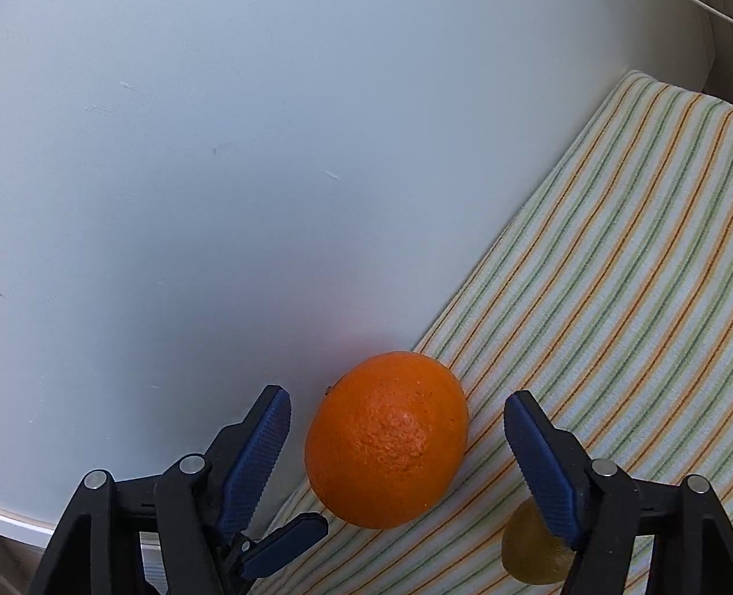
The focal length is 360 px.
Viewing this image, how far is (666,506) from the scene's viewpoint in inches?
2.08

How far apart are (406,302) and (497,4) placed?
0.170 meters

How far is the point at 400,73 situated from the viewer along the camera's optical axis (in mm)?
131

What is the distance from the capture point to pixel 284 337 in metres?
0.178

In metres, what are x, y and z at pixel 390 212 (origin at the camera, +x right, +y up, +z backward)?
(0.011, 0.040, -0.166)

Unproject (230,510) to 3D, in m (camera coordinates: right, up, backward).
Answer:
(-0.032, -0.048, -0.067)

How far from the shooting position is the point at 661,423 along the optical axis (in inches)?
4.23

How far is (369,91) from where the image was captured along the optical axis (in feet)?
0.431

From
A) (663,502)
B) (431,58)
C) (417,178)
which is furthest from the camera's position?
(417,178)

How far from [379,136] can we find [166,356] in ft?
0.468

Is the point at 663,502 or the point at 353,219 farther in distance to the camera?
the point at 353,219

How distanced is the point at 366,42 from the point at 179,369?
0.565 feet

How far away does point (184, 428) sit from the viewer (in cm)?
18.1

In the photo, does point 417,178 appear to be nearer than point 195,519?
No

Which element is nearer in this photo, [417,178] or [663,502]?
[663,502]

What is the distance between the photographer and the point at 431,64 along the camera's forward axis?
0.439ft

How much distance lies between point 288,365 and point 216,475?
0.373 ft

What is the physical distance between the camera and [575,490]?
0.063 m

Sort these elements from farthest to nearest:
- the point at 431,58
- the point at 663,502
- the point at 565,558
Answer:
1. the point at 431,58
2. the point at 565,558
3. the point at 663,502

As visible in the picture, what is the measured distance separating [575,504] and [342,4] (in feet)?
0.580

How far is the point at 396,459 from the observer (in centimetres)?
12.5

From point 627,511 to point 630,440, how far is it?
0.288ft

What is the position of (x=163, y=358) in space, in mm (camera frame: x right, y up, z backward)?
(-100, -29, -155)
